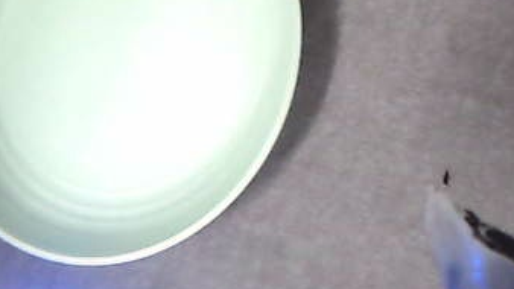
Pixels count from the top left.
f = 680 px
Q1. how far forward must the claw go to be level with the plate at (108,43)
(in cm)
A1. I'd say 20.3 cm.

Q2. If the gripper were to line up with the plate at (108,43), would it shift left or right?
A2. For the plate at (108,43), it's left.

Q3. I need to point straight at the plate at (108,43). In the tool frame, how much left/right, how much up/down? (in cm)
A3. Go 4.4 cm left and 2.8 cm down.

